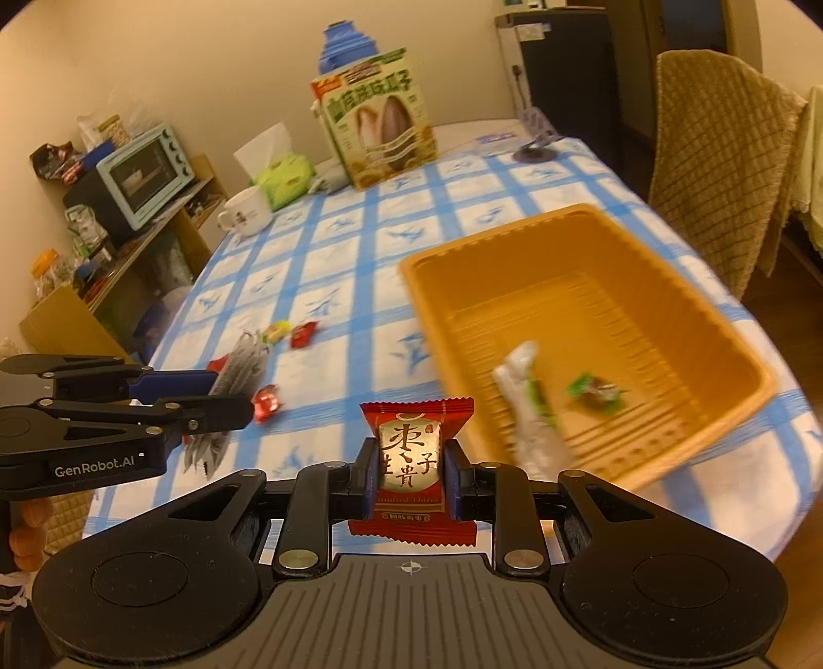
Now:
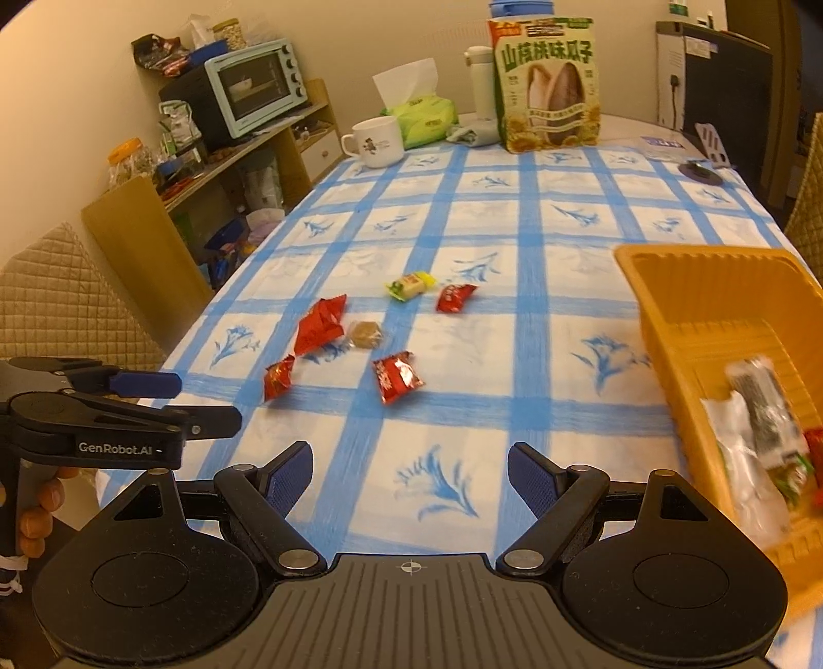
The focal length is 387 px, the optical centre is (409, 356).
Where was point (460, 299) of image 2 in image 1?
[306, 335]
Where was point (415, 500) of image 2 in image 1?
hidden
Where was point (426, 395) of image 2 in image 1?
[287, 412]
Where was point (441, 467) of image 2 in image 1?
[300, 460]
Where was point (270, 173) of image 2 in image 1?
[175, 254]
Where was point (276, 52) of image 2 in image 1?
[158, 139]
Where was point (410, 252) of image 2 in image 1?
[275, 306]
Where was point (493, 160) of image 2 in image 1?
[344, 203]
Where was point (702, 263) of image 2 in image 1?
[487, 246]
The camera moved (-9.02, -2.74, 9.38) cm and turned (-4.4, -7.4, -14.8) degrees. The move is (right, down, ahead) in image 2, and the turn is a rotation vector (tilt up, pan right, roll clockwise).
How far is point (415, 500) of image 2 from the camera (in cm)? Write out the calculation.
Match in image 1: hidden, so can't triangulate
Depth by eye ≈ 22.9 cm
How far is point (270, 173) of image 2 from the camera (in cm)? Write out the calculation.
Match in image 1: (175, 254)
Lens distortion: too large to triangulate
Depth by eye ≈ 116.9 cm
